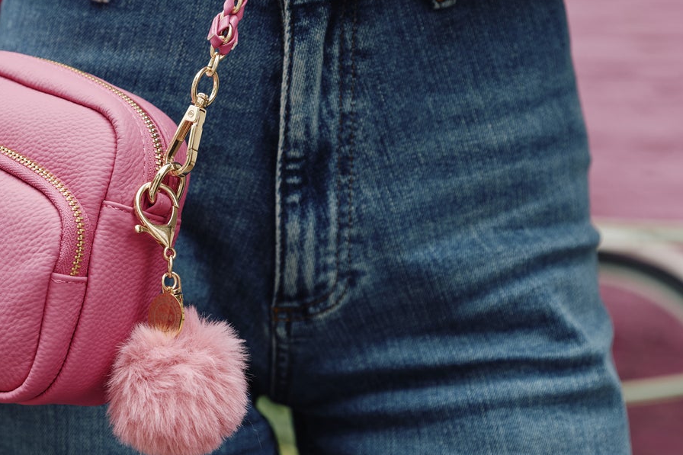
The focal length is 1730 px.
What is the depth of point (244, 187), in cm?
101.7
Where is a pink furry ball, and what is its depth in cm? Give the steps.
Position in the image: (179, 389)
Edge pixels: (126, 443), (233, 328)
Apparent size = sqrt((233 - 126)^2 + (443 - 328)^2) = 157 px
Actual size ≈ 8.6 cm
Distance from the camera = focal length * actual size / apparent size = 1730 * 8.6 / 157 = 94.8 cm
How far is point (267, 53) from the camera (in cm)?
101.1
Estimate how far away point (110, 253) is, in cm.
93.8
